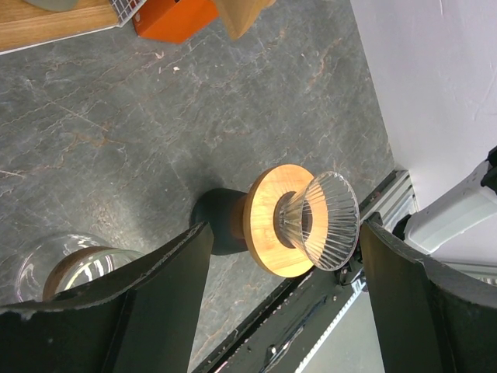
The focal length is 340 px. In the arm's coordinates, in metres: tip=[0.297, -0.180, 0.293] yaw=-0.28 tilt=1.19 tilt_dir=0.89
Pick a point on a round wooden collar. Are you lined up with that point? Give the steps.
Round wooden collar: at (283, 260)
Going straight down, the gripper lands at: (95, 232)
Offset right in the picture: about 0.138 m
Offset up in the picture: about -0.029 m
Picture right, in the arm's axes = (cos(yaw), sin(yaw)) = (cos(-0.28), sin(-0.28)) = (0.961, -0.276)
Picture up, in the arm's axes = (-sin(yaw), cos(yaw)) = (0.276, 0.961)
Move = offset right * picture right + offset up * picture up = 0.138 * (0.961, -0.276) + (-0.029) * (0.276, 0.961) = (0.125, -0.066) m
Target = tip + move = (0.297, -0.180) + (0.125, -0.066) = (0.422, -0.246) m
Length of the move = sqrt(0.125^2 + (-0.066)^2) = 0.141 m
Lined up (within 0.02 m)? 0.141 >= 0.02, so no
